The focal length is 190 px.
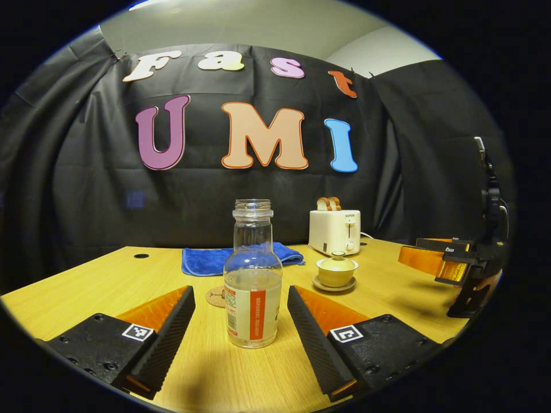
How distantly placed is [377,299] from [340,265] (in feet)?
0.380

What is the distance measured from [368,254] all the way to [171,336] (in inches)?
25.37

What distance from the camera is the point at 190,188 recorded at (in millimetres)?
614

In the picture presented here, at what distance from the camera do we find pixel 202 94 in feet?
1.991

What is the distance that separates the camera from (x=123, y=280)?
0.286m

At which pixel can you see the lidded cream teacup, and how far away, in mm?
(336, 271), 311 mm

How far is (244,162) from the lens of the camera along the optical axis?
0.656 meters

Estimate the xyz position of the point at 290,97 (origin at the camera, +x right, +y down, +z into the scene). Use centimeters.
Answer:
(9.1, -56.5, 71.2)

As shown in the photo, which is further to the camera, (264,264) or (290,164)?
(290,164)

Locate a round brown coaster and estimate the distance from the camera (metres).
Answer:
(216, 296), 0.302 metres

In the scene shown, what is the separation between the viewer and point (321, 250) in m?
0.626

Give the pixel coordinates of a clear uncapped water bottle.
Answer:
(252, 281)

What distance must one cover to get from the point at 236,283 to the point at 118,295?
0.976 ft

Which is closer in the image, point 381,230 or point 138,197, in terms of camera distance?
point 138,197

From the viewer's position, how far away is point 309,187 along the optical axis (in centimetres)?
73.3

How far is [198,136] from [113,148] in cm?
39.6

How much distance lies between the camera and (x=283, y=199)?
2.315ft

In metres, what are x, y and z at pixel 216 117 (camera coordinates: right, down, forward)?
(-0.218, -0.406, 0.625)

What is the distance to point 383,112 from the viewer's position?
2.841 ft

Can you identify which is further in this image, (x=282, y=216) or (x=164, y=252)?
(x=282, y=216)
